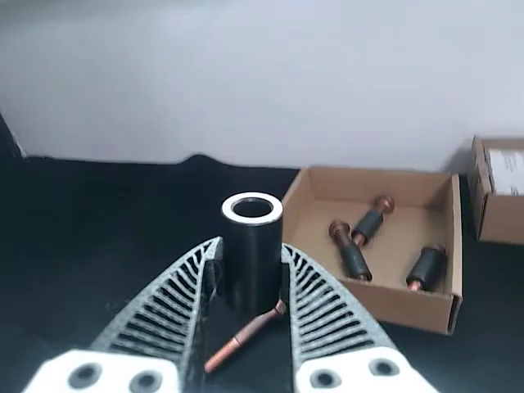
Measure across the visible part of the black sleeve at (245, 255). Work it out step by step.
True span: about 1.9 cm
Edge pixels: (223, 255), (280, 257)
Span in the image = sqrt((280 - 223)^2 + (257 - 255)^2) = 57 px
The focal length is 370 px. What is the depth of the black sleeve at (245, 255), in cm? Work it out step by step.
Depth = focal length * true span / span in the image = 370 * 1.9 / 57 = 12.3 cm
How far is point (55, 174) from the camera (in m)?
0.607
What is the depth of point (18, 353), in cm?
30.5
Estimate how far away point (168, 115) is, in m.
0.527
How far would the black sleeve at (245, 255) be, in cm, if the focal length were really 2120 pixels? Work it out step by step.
Depth = focal length * true span / span in the image = 2120 * 1.9 / 57 = 70.7 cm
